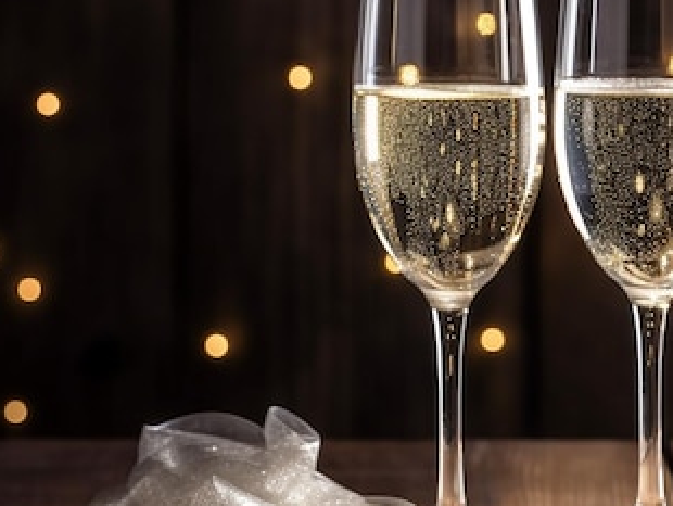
Q: How far from the camera would you say the sparkling wine seen at (650, 174) is? A rough figure will do.
A: ~114 cm
Q: I need to know if point (569, 148) is closer than 52 cm to the camera.
A: no
Q: What is the distance between the champagne flute seen at (652, 148) and the champagne liquid seen at (448, 179), measured point to point? A rough figure will do.
A: ~7 cm
Q: The sparkling wine seen at (650, 174) and the glass stem seen at (650, 428): distance? A rough figure will do.
A: ~9 cm
Q: Estimate depth: the glass stem seen at (650, 428). A rough figure will do.
A: ~118 cm
Q: Tell me how far into the scene the champagne liquid seen at (448, 179) sits, measured from the camera. A rough figure will do.
A: ~114 cm
Q: The champagne flute seen at (652, 148) — depth? A rough figure will do.
A: ~114 cm
